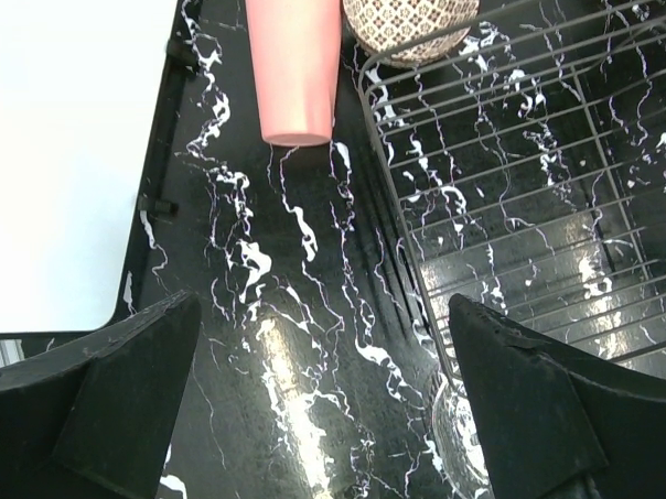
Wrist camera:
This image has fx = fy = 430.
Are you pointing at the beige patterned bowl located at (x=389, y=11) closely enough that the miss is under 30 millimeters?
no
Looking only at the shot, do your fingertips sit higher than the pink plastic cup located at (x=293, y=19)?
No.
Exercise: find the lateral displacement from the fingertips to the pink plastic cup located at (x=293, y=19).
Approximately 30 millimeters left.
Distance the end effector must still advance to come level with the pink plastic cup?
About 274 millimeters.
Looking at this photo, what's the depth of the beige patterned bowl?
Its depth is about 334 millimeters.
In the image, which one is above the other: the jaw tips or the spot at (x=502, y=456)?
The jaw tips appear above the spot at (x=502, y=456) in the image.
